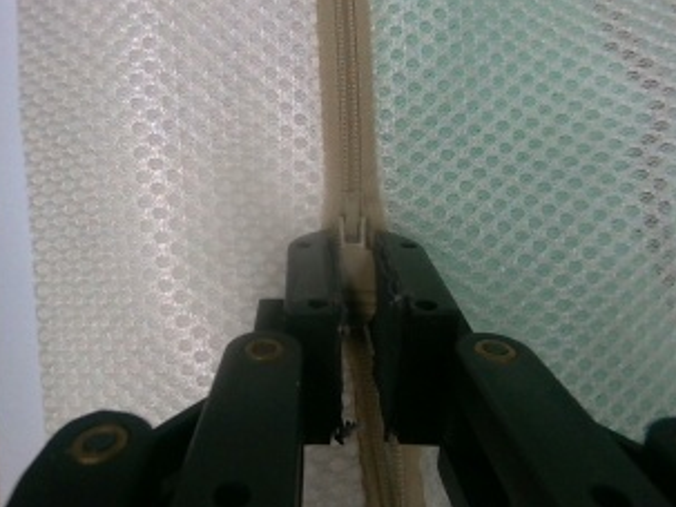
Measured from the camera, the zipper tape at 344,97 is 10.4 centimetres away.
Of pixel 132,443 and pixel 16,345, the more distant from the viewpoint is pixel 16,345.
From the viewpoint of this photo, pixel 625,391 is 12.4 centimetres away.
Between pixel 235,186 and pixel 213,434, the object deeper in the scene is pixel 235,186.
The distance from the camera to pixel 628,106 is 12.5 centimetres.
The range from the camera to pixel 634,380 is 12.6 centimetres.
